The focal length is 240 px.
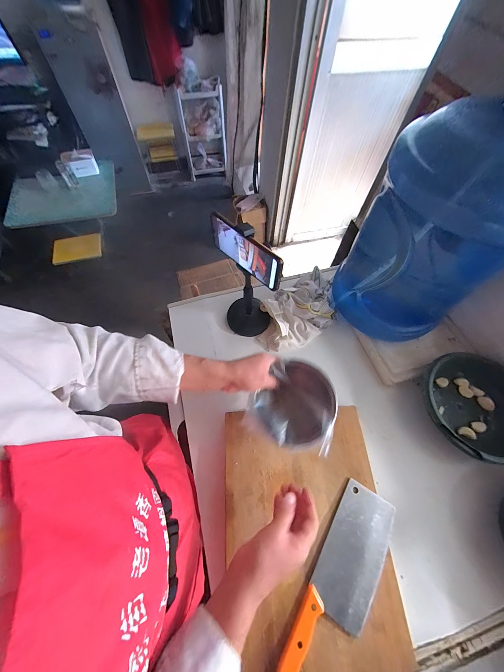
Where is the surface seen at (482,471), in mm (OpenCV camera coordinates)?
(515, 303, 542)

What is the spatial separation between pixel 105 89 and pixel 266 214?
1308mm

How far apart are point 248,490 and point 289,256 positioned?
177.4cm

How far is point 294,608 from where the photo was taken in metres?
0.38

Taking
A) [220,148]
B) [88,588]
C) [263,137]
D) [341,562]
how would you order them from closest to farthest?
[88,588]
[341,562]
[263,137]
[220,148]

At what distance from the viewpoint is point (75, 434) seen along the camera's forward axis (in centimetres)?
22.4

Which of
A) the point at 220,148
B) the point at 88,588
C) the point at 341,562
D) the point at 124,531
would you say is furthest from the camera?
the point at 220,148

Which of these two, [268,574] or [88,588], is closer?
[88,588]

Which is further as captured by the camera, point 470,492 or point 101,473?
point 470,492

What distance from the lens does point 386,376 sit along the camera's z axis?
0.55 m

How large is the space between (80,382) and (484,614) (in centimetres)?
71.9

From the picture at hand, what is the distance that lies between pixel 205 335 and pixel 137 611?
487 mm

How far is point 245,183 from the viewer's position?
1995 millimetres

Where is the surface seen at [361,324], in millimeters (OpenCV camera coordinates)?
(278, -30, 620)

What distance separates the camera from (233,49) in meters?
1.74

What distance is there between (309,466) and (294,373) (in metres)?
0.20

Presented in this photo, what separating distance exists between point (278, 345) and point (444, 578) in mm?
510

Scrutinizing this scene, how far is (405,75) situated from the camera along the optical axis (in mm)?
1208

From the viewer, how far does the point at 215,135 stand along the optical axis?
213.3 cm

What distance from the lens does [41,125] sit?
1477 mm

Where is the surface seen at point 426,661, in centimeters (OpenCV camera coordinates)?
(26.5, 49.3, 36.8)

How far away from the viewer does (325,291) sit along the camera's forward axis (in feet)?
2.10

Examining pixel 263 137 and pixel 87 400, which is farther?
pixel 263 137
